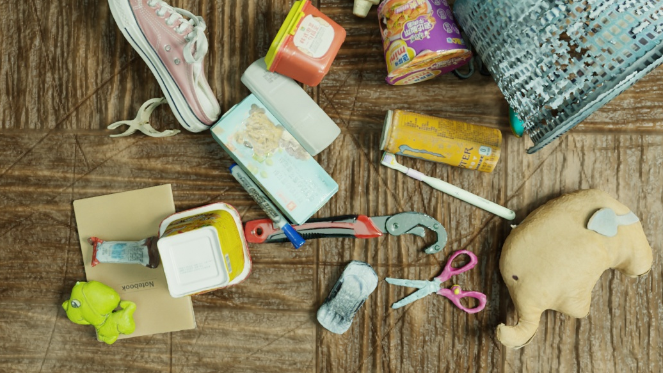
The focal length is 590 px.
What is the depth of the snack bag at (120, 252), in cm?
81.9
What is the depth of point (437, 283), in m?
0.779
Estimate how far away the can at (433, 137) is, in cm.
76.0
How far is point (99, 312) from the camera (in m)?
0.807
